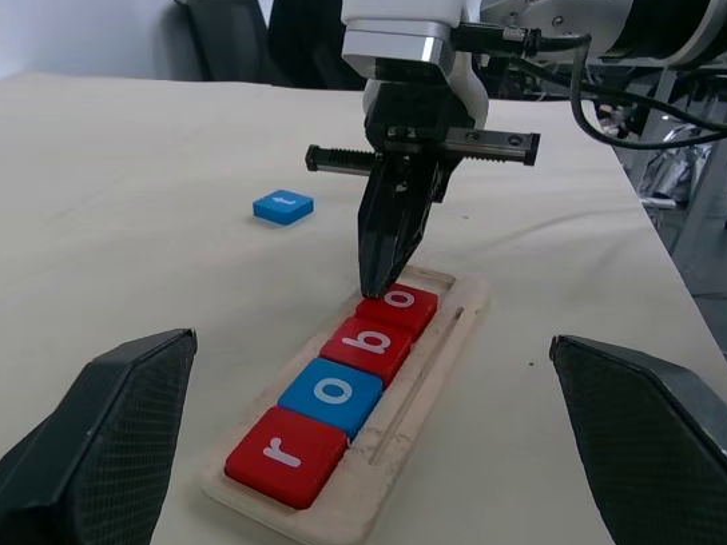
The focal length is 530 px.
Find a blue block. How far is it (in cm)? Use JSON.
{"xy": [333, 394], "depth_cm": 21.0}
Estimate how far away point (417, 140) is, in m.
0.239
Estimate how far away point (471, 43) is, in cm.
20.5
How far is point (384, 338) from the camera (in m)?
0.242
